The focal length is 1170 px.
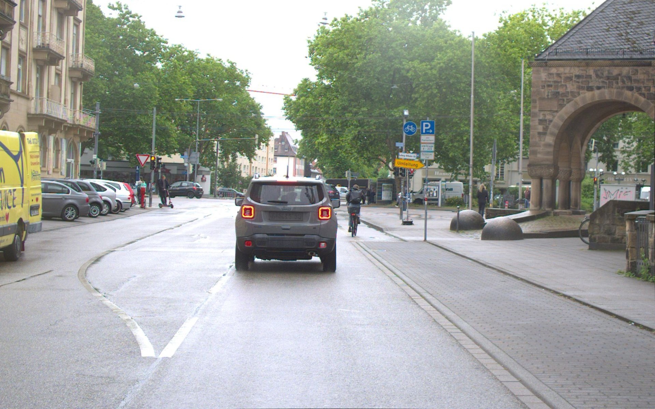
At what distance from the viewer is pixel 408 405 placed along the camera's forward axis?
8099mm

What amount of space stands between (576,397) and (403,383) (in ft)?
4.40

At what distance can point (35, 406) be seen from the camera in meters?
7.88

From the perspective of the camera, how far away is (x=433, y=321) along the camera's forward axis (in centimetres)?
1311

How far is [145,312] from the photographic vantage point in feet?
43.7

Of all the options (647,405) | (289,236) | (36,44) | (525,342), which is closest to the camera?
(647,405)

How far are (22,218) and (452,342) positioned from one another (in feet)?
39.8

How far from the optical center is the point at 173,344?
11047mm

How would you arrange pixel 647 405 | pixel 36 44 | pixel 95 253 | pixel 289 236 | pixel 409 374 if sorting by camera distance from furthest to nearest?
1. pixel 36 44
2. pixel 95 253
3. pixel 289 236
4. pixel 409 374
5. pixel 647 405

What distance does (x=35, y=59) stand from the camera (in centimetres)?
6129

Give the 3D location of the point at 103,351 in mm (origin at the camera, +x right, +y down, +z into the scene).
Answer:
(-1965, 1328, 10336)

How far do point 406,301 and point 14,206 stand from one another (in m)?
8.63

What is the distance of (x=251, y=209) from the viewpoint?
1986 centimetres

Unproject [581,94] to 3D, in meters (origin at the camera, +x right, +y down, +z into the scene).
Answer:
(10.36, -4.24, 47.19)

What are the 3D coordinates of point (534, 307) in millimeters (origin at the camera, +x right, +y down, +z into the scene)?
(2684, 1372, 15029)

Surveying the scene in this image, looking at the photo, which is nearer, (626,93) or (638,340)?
(638,340)

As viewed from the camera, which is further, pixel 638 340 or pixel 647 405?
pixel 638 340

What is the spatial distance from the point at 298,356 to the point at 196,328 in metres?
2.25

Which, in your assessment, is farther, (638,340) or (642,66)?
(642,66)

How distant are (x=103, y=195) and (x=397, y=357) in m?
39.2

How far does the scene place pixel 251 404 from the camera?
8.11m

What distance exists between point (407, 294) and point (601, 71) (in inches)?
1275

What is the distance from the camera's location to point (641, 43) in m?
46.7
